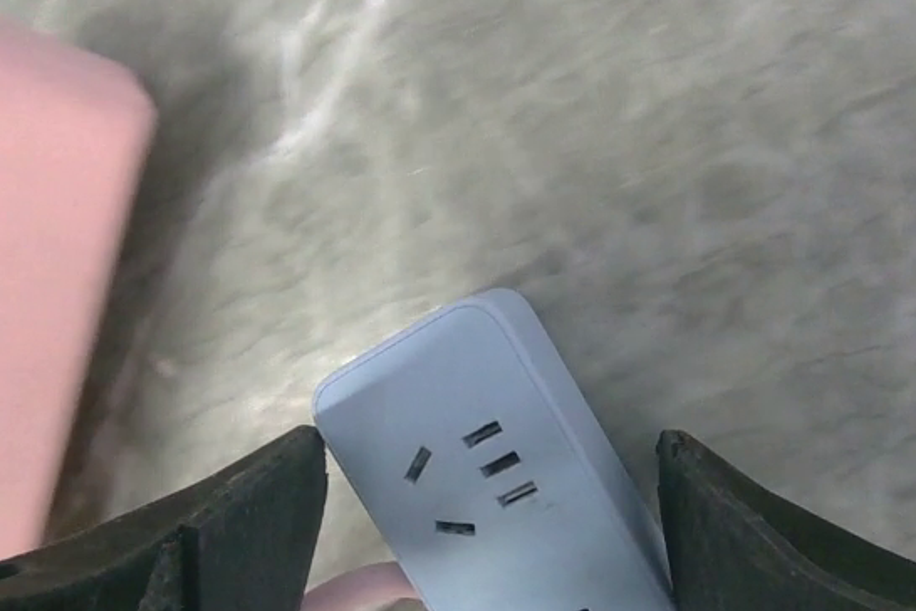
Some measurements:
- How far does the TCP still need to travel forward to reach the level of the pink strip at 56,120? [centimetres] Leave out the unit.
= 3
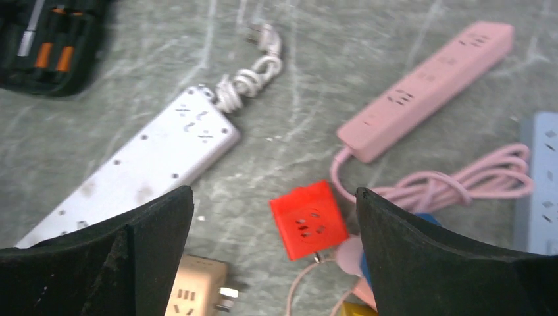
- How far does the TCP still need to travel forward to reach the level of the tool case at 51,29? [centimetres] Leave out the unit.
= 27
